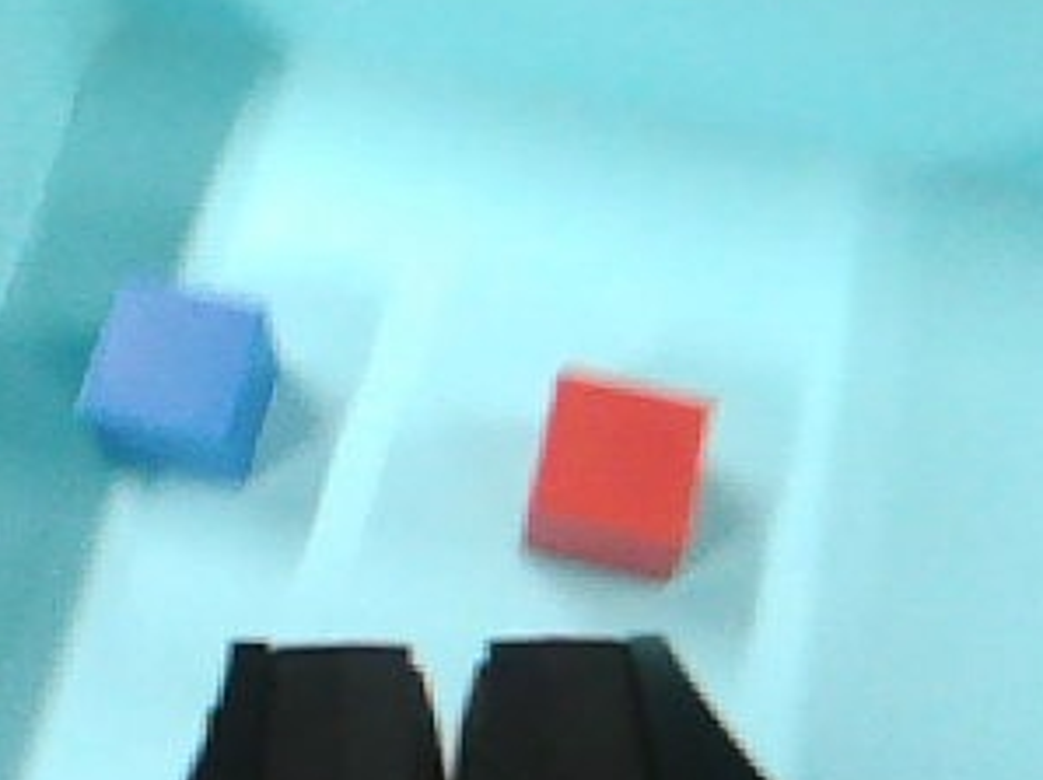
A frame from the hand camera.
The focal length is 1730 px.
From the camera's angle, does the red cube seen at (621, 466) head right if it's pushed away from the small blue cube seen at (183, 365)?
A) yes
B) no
A)
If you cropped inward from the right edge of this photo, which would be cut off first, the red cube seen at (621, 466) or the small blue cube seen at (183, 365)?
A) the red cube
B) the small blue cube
A)
